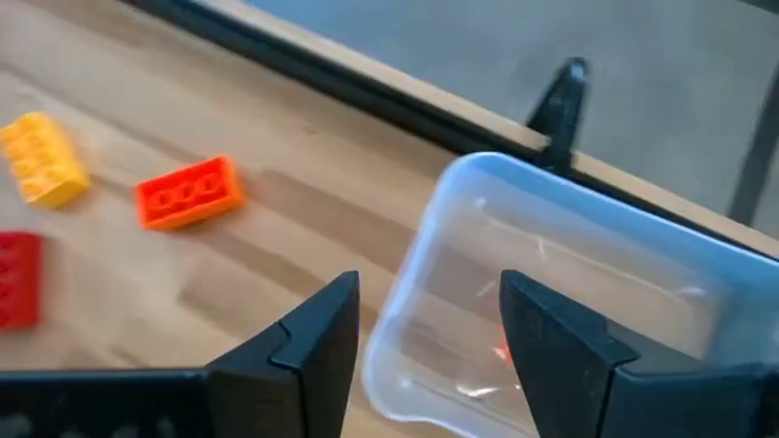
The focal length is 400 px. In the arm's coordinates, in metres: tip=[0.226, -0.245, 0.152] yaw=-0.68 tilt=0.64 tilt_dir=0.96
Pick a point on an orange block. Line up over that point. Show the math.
Orange block: pixel (196, 192)
Where the gripper would land: (425, 314)
Gap right in the image ≈ -0.154 m
Gap up in the image ≈ 0.077 m
Image right, in the arm's axes = (cos(yaw), sin(yaw)) = (cos(-0.68), sin(-0.68)) = (0.778, -0.629)
Image up, in the arm's axes = (-sin(yaw), cos(yaw)) = (0.629, 0.778)
Move = gap right × image right + gap up × image up = -0.154 × (0.778, -0.629) + 0.077 × (0.629, 0.778) = (-0.071, 0.157) m
New position = tip + move = (0.226, -0.245) + (-0.071, 0.157) = (0.155, -0.088) m
Length of the move = √((-0.071)² + 0.157²) = 0.172 m
Lined up already (within 0.02 m)? 0.172 ≥ 0.02, so no
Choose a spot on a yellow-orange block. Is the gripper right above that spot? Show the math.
Yellow-orange block: pixel (39, 152)
Where the gripper would land: (425, 314)
Gap right in the image ≈ -0.269 m
Gap up in the image ≈ 0.107 m
Image right, in the arm's axes = (cos(yaw), sin(yaw)) = (cos(-0.68), sin(-0.68)) = (0.778, -0.629)
Image up, in the arm's axes = (-sin(yaw), cos(yaw)) = (0.629, 0.778)
Move = gap right × image right + gap up × image up = -0.269 × (0.778, -0.629) + 0.107 × (0.629, 0.778) = (-0.142, 0.252) m
New position = tip + move = (0.226, -0.245) + (-0.142, 0.252) = (0.084, 0.007) m
Length of the move = √((-0.142)² + 0.252²) = 0.289 m
Lined up (within 0.02 m)? 0.289 ≥ 0.02, so no
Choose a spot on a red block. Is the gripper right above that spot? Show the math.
Red block: pixel (20, 243)
Where the gripper would land: (425, 314)
Gap right in the image ≈ -0.274 m
Gap up in the image ≈ 0.042 m
Image right, in the arm's axes = (cos(yaw), sin(yaw)) = (cos(-0.68), sin(-0.68)) = (0.778, -0.629)
Image up, in the arm's axes = (-sin(yaw), cos(yaw)) = (0.629, 0.778)
Move = gap right × image right + gap up × image up = -0.274 × (0.778, -0.629) + 0.042 × (0.629, 0.778) = (-0.187, 0.205) m
New position = tip + move = (0.226, -0.245) + (-0.187, 0.205) = (0.039, -0.040) m
Length of the move = √((-0.187)² + 0.205²) = 0.277 m
Lined up (within 0.02 m)? 0.277 ≥ 0.02, so no
